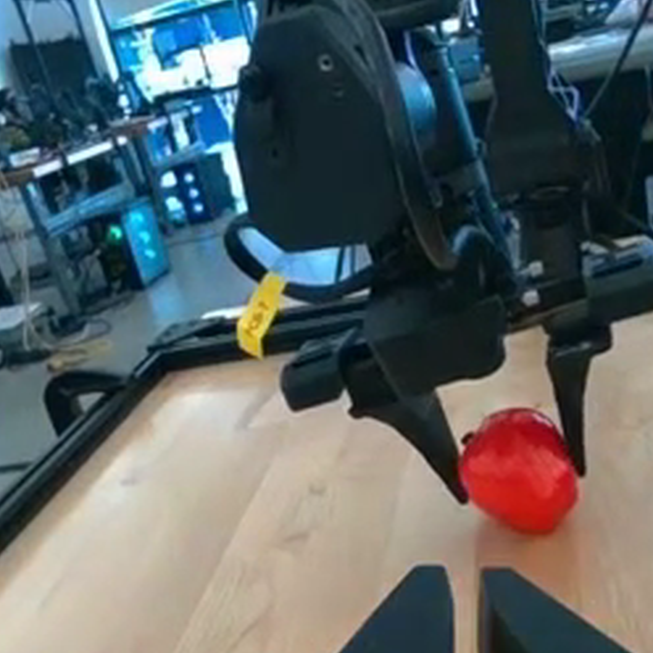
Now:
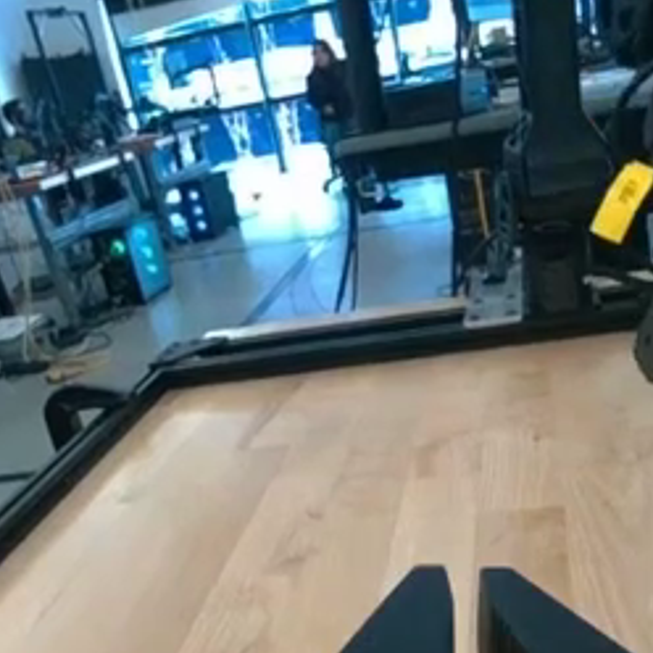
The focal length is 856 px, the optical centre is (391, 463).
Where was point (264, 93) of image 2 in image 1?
hidden
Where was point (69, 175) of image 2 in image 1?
[63, 161]
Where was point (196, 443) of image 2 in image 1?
[196, 424]
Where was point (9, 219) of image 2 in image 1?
[4, 208]
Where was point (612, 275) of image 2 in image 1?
[605, 241]
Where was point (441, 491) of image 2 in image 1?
hidden
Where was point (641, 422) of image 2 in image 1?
[642, 387]
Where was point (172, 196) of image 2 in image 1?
[167, 179]
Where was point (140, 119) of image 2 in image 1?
[132, 102]
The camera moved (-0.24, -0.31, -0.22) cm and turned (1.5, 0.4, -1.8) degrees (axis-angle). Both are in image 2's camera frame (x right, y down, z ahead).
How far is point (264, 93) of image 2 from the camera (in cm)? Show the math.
In image 1: hidden, so can't triangulate
Depth by eye ~ 478.4 cm
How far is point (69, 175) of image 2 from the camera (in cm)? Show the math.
In image 1: (63, 161)
Lens distortion: small
Without the rotation = (63, 161) rotated by (-1.5, -0.4, 1.8) degrees = (68, 175)
Shift in x = 68 - 69 = -1 px, too small to triangulate
Depth by eye ~ 444.4 cm
